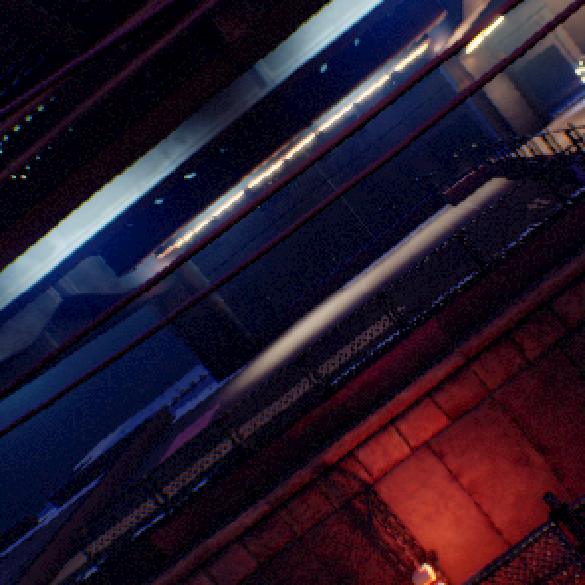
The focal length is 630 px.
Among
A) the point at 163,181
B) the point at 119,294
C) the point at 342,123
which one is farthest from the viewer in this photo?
the point at 342,123

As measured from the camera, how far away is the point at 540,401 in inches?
606

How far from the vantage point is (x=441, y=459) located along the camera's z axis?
52.4 ft

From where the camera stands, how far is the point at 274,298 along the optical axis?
49.3 metres

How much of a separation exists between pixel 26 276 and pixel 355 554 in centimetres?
1077

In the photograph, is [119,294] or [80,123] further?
[119,294]

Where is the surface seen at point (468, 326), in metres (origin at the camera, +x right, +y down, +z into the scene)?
(4.40, 0.79, 15.38)

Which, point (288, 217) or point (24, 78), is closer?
point (24, 78)

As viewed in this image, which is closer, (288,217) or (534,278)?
(534,278)

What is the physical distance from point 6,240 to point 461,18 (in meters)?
19.2

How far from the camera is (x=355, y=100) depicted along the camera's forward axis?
3151 cm

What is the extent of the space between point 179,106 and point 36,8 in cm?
309

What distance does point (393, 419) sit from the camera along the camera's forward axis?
15.8m

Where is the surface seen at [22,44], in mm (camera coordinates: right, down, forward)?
(-3861, -3633, 9353)

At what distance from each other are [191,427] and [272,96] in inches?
833

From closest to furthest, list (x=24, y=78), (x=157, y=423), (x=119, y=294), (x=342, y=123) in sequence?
(x=24, y=78), (x=119, y=294), (x=157, y=423), (x=342, y=123)

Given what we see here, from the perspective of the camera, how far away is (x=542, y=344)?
15.1 meters

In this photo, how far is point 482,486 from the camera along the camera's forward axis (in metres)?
16.0

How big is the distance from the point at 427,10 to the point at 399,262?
1176 cm

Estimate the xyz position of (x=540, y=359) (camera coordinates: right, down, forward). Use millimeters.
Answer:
(6117, 1619, 15193)

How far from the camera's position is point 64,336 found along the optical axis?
24667 mm

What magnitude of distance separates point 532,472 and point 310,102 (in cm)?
1676

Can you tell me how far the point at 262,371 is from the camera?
105ft
